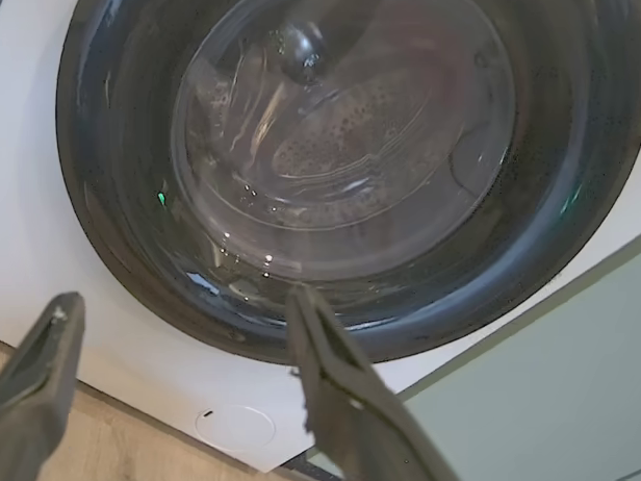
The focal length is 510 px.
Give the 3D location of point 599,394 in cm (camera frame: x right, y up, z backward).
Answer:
(36.3, -20.4, -76.7)

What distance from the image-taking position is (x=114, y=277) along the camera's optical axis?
0.497 metres

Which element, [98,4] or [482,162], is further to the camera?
[482,162]

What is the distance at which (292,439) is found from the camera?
2.442 ft

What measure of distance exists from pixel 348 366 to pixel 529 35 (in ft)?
1.409

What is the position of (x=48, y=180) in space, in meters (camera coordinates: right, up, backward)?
(-0.266, 0.060, -0.461)

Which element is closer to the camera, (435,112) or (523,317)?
(435,112)

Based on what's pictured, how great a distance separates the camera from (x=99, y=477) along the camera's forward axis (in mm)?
604

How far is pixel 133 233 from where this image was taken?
0.482m

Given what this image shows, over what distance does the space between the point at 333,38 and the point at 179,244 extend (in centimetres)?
24.0

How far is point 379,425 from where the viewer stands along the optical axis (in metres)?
0.079

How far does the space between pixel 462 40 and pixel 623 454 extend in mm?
728

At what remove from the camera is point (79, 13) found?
0.358m

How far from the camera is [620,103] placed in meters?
0.469

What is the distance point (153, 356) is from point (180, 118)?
32.0 centimetres

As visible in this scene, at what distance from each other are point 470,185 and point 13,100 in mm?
435

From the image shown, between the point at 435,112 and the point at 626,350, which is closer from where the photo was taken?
the point at 435,112

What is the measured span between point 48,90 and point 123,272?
0.192 meters

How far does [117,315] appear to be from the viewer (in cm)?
57.3

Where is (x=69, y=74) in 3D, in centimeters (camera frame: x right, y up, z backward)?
(-20.0, 13.5, -37.8)

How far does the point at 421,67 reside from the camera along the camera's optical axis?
18.39 inches

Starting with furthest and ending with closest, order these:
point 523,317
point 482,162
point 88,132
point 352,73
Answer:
point 523,317
point 482,162
point 352,73
point 88,132

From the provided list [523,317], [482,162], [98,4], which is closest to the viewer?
[98,4]
